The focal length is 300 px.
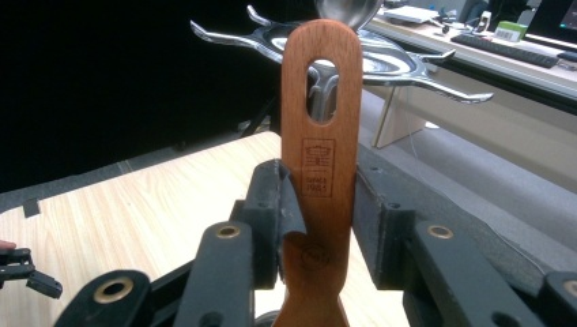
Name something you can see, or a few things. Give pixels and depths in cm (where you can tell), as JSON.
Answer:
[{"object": "hooks", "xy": [436, 85]}, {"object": "handle", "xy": [320, 156], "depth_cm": 8.5}]

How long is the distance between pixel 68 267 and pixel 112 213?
11.2cm

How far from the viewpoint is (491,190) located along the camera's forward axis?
171.8 cm

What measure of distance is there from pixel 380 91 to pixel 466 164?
29.59 inches

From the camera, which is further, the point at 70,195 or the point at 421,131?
the point at 421,131

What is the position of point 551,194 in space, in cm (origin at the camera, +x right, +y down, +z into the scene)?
(156.2, 18.3, 173.9)

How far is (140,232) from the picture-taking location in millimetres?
509

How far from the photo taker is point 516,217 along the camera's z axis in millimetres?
1563

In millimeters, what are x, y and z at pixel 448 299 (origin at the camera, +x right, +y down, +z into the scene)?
(28, 23, 51)

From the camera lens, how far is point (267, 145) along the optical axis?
29.49 inches

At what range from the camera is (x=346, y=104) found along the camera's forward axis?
8.4cm

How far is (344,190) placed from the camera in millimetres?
87

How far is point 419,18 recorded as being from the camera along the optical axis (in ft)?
5.061

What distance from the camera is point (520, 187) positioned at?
69.50 inches

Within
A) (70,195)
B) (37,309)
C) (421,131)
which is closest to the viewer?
(37,309)

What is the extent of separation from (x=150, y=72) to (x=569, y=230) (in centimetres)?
205.6

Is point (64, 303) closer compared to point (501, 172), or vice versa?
point (64, 303)

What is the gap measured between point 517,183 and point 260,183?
7.291 ft
